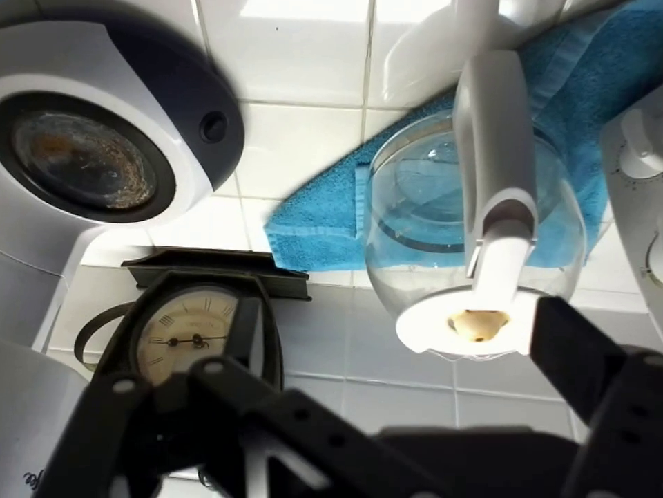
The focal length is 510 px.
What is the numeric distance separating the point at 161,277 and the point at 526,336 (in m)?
0.37

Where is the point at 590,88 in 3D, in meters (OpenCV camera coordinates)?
(0.165, -0.102, 0.334)

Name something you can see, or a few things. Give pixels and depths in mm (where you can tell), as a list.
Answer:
- glass carafe (411, 270)
- folded blue towel (318, 218): 473 mm
- dark clock (189, 324): 522 mm

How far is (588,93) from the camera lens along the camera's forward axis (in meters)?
0.34

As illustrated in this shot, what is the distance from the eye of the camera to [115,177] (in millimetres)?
394

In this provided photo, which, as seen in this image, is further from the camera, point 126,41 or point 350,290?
point 350,290

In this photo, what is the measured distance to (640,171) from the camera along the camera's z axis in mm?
298

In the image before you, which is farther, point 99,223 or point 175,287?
point 175,287

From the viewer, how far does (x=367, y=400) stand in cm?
52.0

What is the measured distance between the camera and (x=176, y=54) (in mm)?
341

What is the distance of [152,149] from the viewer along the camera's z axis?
0.36 m

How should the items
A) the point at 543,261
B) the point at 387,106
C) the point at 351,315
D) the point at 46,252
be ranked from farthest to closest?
the point at 351,315
the point at 46,252
the point at 387,106
the point at 543,261

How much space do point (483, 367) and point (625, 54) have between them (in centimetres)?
33.2

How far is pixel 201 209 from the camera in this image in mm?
503

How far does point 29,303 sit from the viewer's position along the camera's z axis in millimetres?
390

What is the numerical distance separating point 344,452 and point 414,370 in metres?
0.47

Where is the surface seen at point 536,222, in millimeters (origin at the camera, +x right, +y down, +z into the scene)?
(102, -13, 259)
